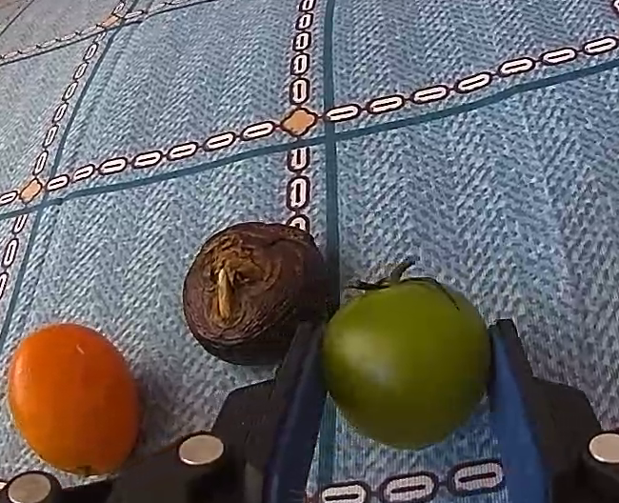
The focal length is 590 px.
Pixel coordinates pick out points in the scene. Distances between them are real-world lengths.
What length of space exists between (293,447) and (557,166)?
11.5 centimetres

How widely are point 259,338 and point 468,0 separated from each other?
166 millimetres

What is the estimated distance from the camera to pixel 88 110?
0.262 m

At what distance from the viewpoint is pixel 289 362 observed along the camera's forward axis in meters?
0.111

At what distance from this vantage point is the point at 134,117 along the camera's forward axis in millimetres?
244

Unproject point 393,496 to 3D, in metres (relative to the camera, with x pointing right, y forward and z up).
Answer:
(0.017, 0.126, -0.057)

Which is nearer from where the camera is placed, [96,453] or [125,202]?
[96,453]

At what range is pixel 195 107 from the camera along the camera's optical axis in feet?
0.774

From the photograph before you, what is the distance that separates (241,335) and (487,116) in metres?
0.105

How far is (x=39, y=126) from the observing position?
0.271 metres

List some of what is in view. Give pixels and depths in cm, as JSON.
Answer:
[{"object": "orange", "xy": [72, 399], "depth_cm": 13.7}, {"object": "blue checked tablecloth", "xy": [603, 180], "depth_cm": 15.1}, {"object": "green tomato", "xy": [408, 378], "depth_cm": 10.6}, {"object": "dark wrinkled fruit", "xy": [250, 293], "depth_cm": 14.7}]

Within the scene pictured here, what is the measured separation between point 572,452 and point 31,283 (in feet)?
0.641

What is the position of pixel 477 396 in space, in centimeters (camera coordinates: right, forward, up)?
(3.3, 11.1, -2.9)

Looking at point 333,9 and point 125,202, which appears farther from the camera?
point 333,9

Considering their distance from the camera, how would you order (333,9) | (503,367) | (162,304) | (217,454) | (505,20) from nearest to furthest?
(217,454), (503,367), (162,304), (505,20), (333,9)

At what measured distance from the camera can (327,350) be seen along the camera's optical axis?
11.7 centimetres

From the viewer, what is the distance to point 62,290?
0.201 metres

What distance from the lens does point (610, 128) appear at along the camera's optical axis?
0.522ft
